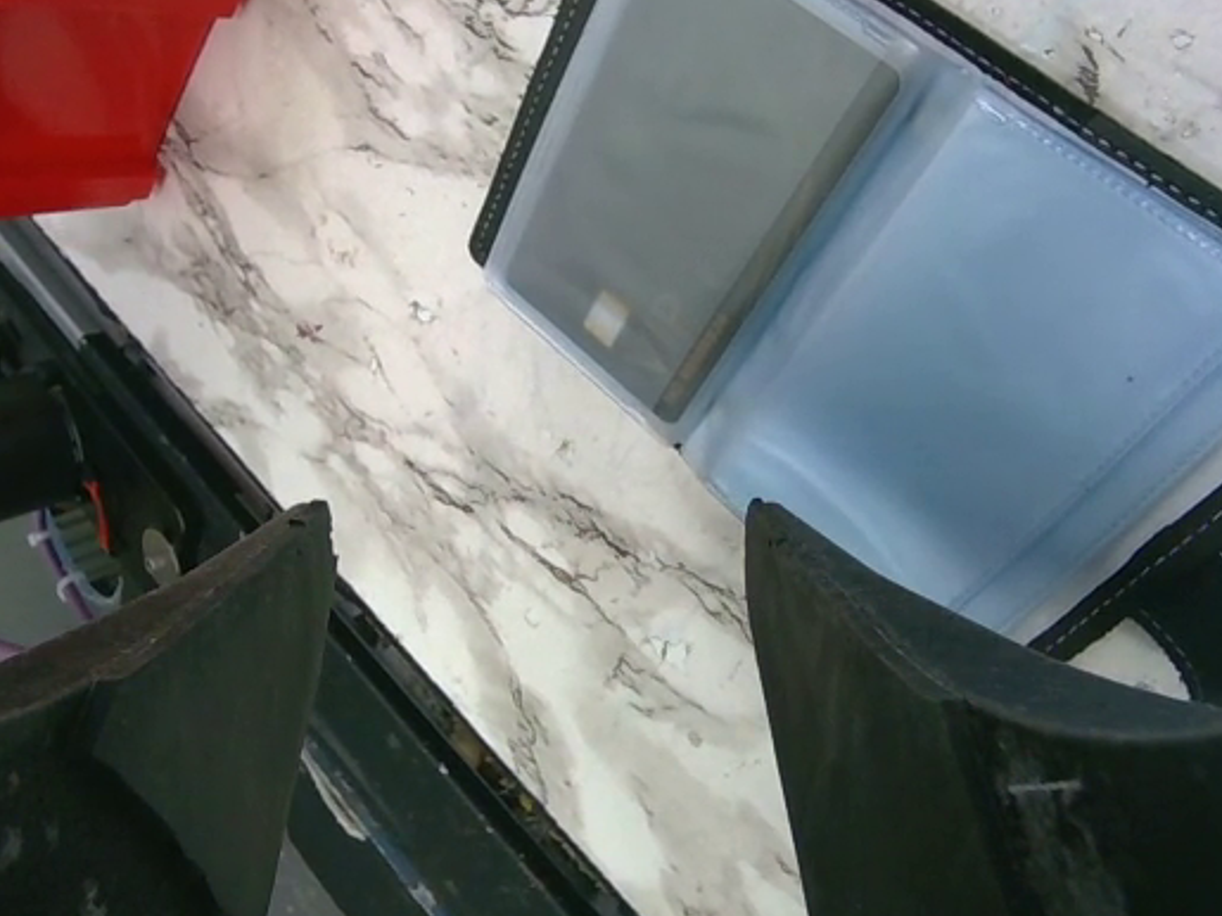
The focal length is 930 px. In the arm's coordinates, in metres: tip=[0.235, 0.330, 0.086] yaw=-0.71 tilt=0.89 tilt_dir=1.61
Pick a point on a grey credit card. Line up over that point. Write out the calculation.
Grey credit card: at (724, 110)
Where the gripper would land: (736, 434)
Error right in the picture ≈ -0.001 m
Error up in the picture ≈ 0.065 m
Picture right, in the arm's axes = (cos(yaw), sin(yaw)) = (cos(-0.71), sin(-0.71)) = (0.758, -0.652)
Picture up, in the arm's axes = (-sin(yaw), cos(yaw)) = (0.652, 0.758)
Move = error right × picture right + error up × picture up = -0.001 × (0.758, -0.652) + 0.065 × (0.652, 0.758) = (0.042, 0.050) m
Target = tip + move = (0.235, 0.330) + (0.042, 0.050) = (0.277, 0.380) m
Distance to move = √(0.042² + 0.050²) = 0.065 m
Lined up already (within 0.02 m)? 0.065 ≥ 0.02, so no
